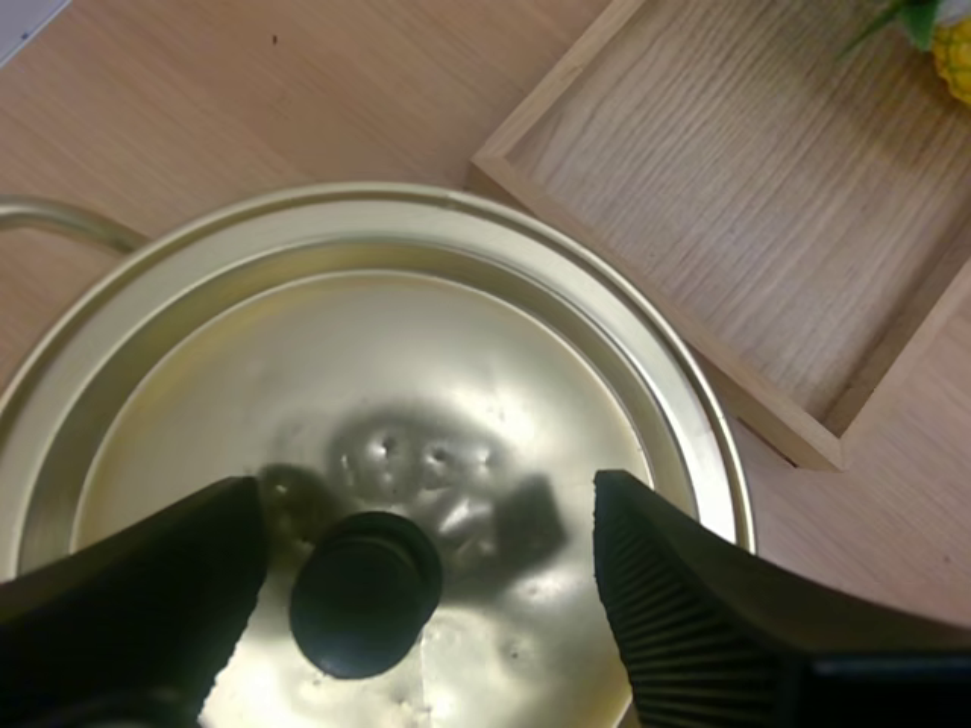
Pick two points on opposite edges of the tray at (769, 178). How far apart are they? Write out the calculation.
True span ≈ 16.0 cm
Opposite edges: (590, 28), (940, 329)
Span in pixels = √((940 - 590)² + (329 - 28)²) = 462 px
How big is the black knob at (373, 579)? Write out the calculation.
True span ≈ 3.3 cm
Opposite edges: (318, 668), (410, 522)
Span in pixels = √((410 - 318)² + (668 - 522)²) = 173 px
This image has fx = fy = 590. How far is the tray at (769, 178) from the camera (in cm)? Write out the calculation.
Depth = focal length × true span / span in pixels = 590 × 16.0 / 462 = 20.4 cm
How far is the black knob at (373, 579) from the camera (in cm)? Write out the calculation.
Depth = focal length × true span / span in pixels = 590 × 3.3 / 173 = 11.3 cm
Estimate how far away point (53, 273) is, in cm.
19.9
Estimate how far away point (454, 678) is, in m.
0.130
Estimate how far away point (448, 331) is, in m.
0.139
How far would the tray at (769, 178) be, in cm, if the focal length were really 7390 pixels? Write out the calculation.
Depth = focal length × true span / span in pixels = 7390 × 16.0 / 462 = 255.9 cm
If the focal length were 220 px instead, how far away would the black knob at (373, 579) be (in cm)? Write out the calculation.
Depth = focal length × true span / span in pixels = 220 × 3.3 / 173 = 4.2 cm
